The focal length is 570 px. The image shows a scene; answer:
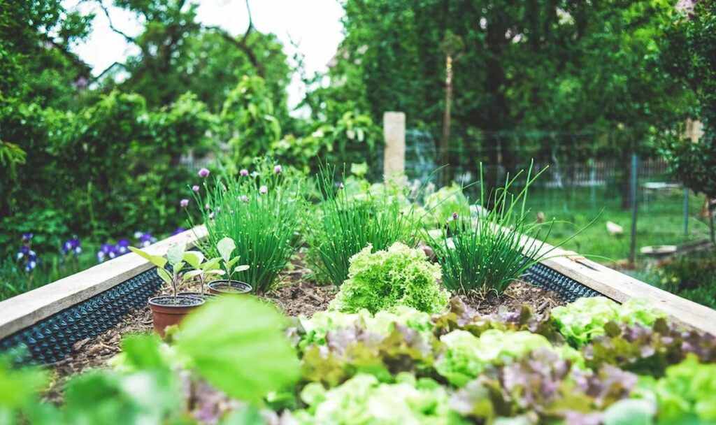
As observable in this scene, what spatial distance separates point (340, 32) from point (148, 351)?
30.1ft

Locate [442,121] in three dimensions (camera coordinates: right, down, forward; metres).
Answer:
(1.41, -1.52, 9.60)

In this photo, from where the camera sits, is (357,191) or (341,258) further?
(357,191)

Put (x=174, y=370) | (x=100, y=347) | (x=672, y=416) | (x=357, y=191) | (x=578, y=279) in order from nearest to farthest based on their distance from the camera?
(x=672, y=416)
(x=174, y=370)
(x=100, y=347)
(x=578, y=279)
(x=357, y=191)

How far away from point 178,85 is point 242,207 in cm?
1291

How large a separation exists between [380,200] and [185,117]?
133 inches

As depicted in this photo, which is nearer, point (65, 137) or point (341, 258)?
point (341, 258)

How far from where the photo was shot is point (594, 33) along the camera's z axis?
29.2 feet

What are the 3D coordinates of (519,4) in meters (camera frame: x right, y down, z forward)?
(2.47, -3.19, 8.78)

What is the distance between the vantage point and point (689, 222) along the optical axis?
988cm

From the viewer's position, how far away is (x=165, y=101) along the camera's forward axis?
1525 cm

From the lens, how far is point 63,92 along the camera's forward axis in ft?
33.7

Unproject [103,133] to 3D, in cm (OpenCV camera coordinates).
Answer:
(-256, -79, 577)

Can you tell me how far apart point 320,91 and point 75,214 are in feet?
10.6

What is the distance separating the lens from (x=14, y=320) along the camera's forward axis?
1.76 meters

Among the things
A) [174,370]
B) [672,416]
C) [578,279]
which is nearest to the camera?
[672,416]

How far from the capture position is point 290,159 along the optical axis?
17.9 feet

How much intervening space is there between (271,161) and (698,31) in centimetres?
334

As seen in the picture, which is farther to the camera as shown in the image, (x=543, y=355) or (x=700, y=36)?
(x=700, y=36)

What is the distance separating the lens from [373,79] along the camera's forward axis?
30.2 ft

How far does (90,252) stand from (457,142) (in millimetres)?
5362

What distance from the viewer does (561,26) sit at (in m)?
9.09

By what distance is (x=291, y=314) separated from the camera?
2.54 meters
